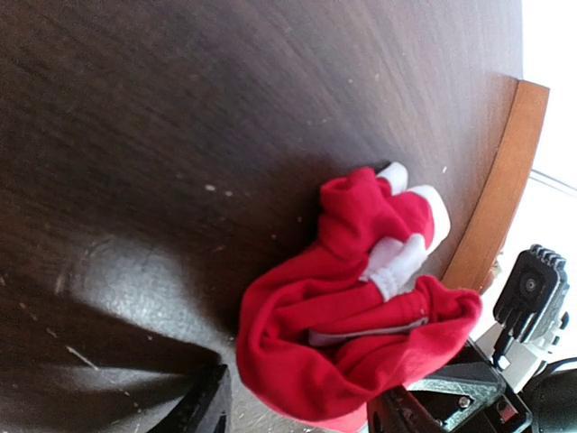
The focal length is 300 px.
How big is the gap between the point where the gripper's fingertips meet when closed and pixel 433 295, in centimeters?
5.3

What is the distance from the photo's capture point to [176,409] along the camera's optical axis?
0.064m

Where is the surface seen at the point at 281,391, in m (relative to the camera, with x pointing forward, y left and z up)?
(0.075, 0.004, -0.046)

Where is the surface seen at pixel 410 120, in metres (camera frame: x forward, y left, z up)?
(0.118, -0.048, 0.045)

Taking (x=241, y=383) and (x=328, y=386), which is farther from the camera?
(x=241, y=383)

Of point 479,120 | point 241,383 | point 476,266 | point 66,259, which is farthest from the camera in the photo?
point 476,266

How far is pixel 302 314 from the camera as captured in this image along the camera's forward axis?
0.275ft

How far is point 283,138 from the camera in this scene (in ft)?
0.241

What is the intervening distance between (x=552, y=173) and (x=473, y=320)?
2.474 ft

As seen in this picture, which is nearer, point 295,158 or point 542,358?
point 295,158

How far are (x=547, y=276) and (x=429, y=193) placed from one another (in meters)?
0.101

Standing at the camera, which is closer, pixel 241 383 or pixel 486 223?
pixel 241 383

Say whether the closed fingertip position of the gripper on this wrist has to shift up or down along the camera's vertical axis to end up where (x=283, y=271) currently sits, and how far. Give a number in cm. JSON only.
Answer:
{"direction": "up", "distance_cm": 3.9}

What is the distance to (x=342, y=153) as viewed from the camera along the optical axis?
9.3 cm

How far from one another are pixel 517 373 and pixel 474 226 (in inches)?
8.88

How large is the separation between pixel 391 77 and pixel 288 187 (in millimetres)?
57

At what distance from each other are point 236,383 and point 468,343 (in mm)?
145

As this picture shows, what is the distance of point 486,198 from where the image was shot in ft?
1.080

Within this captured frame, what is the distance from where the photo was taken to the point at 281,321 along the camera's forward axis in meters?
0.083

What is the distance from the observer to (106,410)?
0.209 ft

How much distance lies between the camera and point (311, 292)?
0.087 meters

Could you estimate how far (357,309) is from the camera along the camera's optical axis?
86 millimetres

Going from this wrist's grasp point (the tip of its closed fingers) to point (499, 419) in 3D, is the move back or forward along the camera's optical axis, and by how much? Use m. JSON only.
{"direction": "forward", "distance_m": 0.032}

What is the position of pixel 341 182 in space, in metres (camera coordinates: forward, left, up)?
(0.093, -0.014, 0.013)

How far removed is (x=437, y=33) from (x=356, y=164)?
0.257ft

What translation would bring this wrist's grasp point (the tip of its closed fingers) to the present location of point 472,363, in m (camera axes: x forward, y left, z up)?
(0.048, -0.100, -0.027)

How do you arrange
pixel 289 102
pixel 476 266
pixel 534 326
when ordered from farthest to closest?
1. pixel 476 266
2. pixel 534 326
3. pixel 289 102
